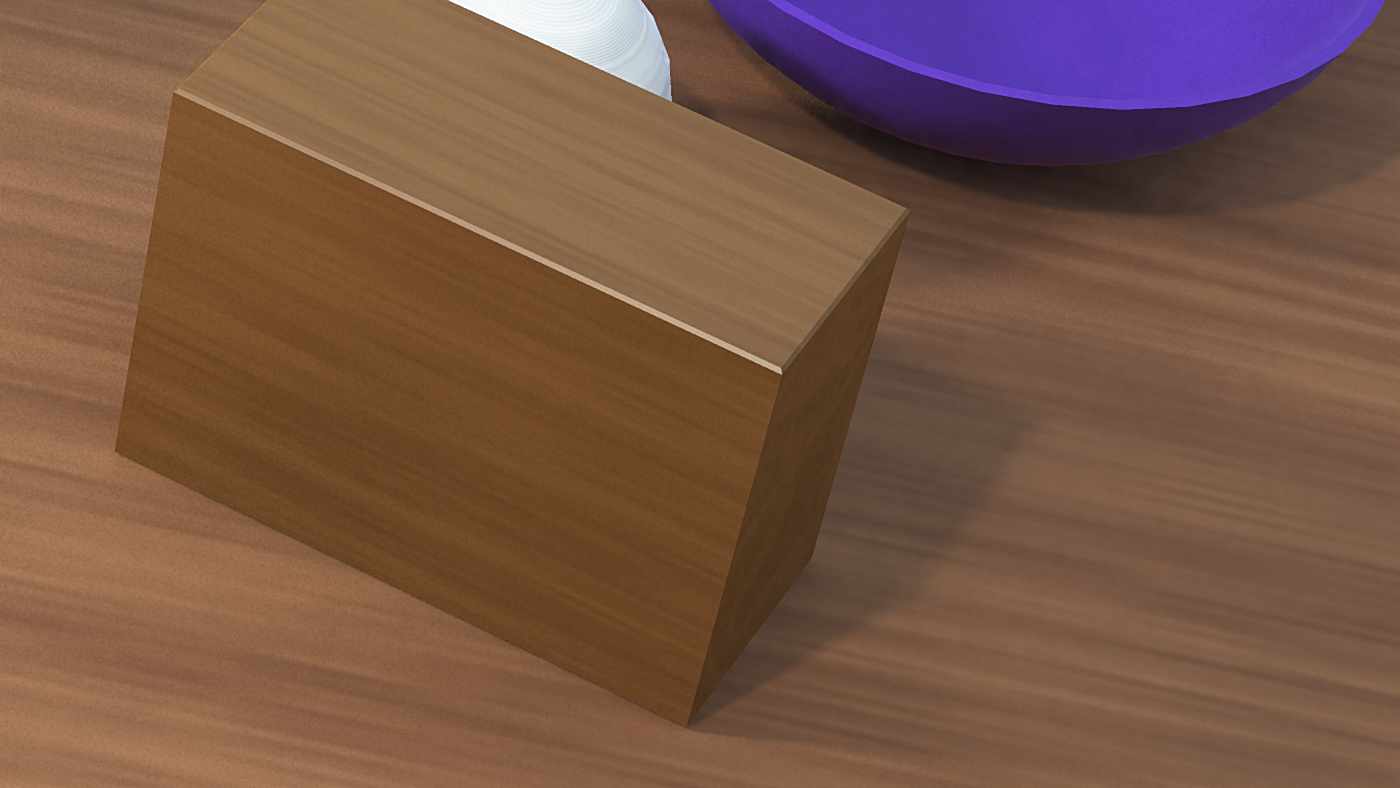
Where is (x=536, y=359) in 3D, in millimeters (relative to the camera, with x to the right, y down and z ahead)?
(-28, -6, 888)

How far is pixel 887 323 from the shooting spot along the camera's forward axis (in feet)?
3.333

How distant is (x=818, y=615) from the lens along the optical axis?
94.9 centimetres

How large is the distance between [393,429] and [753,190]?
0.076 meters

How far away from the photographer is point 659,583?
2.966 ft

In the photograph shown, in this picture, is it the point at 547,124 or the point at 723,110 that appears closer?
the point at 547,124

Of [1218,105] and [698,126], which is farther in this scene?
[1218,105]

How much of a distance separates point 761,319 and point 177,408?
0.119 meters

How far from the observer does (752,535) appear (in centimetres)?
90.1

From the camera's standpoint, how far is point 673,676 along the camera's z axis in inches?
36.01

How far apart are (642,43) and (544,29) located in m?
0.022

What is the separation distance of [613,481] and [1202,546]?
0.464ft

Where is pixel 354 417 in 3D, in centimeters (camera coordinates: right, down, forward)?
(-6.0, 0.4, 91.4)

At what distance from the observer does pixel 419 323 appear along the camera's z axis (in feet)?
2.938

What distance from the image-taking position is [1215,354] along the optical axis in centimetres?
102.8

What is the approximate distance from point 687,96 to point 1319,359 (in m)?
0.138

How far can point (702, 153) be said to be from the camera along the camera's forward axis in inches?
35.65

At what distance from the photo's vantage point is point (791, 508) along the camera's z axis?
92.2 centimetres

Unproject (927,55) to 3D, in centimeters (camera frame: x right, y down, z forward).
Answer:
(4.7, -7.0, 107.7)

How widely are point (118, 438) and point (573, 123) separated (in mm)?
106
